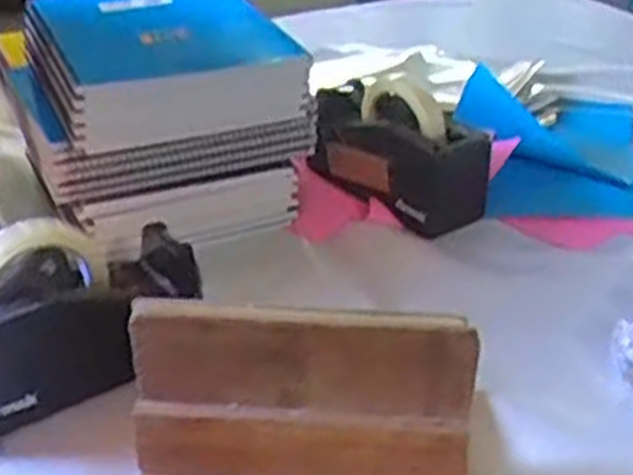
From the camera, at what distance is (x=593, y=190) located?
2.913 feet

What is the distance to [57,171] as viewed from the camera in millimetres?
759

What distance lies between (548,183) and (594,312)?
0.676 ft

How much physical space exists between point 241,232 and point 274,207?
0.135 feet

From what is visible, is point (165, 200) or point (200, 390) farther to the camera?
point (165, 200)

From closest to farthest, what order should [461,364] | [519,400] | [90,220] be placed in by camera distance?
[461,364]
[519,400]
[90,220]

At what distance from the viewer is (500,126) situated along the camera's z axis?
90.2 centimetres

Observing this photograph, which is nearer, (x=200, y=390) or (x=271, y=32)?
(x=200, y=390)

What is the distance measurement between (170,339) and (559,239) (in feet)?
1.589

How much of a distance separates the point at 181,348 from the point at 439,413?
0.515 ft

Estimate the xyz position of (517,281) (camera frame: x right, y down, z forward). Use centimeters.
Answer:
(17.1, 3.7, 77.6)

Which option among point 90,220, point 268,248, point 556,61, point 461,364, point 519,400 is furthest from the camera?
point 556,61

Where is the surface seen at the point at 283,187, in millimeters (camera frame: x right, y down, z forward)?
(-31, -46, 851)

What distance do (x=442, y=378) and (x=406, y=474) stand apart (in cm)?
6.5

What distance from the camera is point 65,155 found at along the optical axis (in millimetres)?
758

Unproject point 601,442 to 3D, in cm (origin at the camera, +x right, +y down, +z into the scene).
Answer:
(19.0, 13.7, 60.4)

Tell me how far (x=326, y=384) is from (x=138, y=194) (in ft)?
1.102

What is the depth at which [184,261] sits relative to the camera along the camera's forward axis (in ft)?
2.195

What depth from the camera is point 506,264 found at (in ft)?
2.669

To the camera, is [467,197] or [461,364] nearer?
[461,364]

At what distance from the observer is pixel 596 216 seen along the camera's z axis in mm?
888

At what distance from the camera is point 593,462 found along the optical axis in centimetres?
59.2

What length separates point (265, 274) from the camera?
34.91 inches
